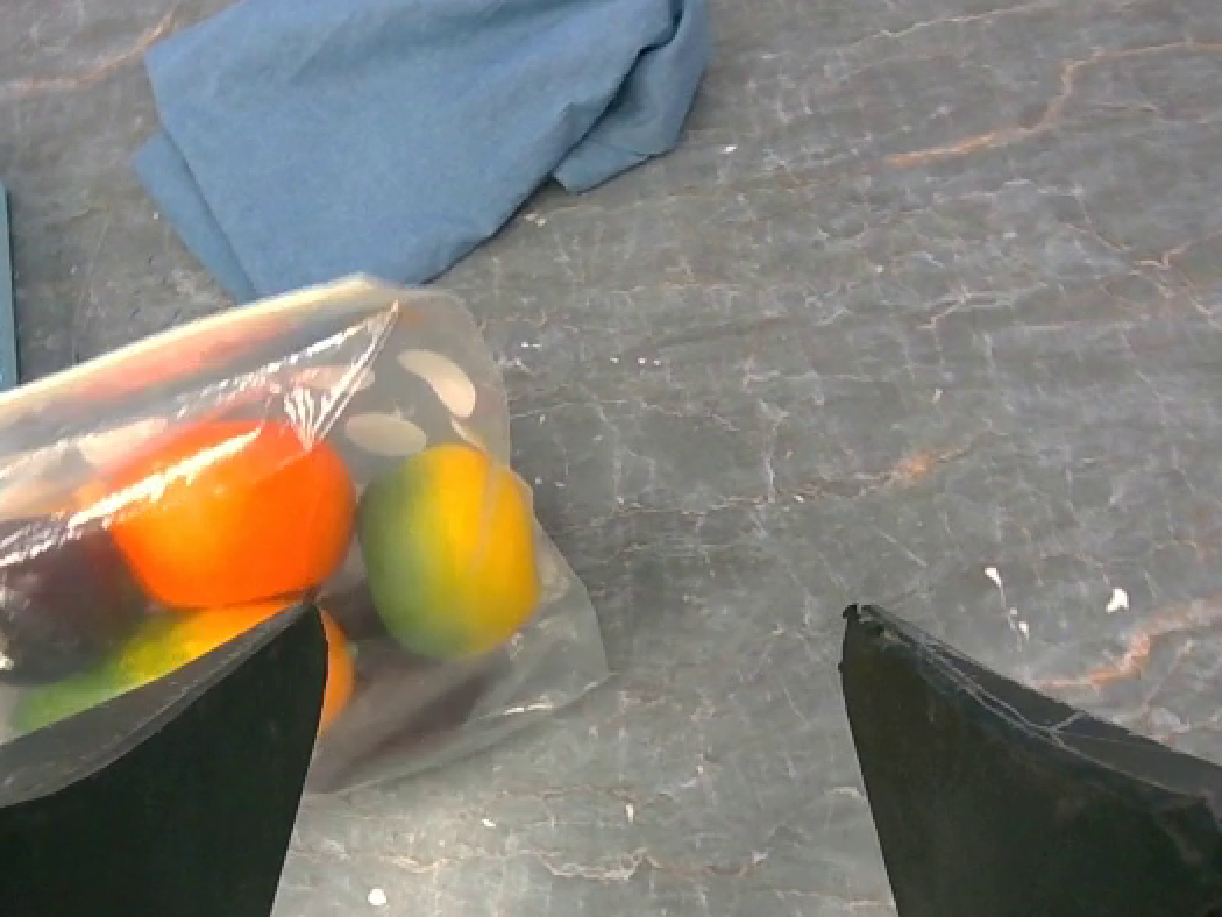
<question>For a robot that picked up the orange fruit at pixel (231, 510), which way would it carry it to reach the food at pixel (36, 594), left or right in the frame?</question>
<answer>Left.</answer>
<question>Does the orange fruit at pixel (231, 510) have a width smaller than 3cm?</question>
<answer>No.</answer>
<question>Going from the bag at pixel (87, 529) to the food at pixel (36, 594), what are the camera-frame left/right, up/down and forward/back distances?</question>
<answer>Left: 1.5cm; down: 1.9cm; forward: 0.1cm.</answer>
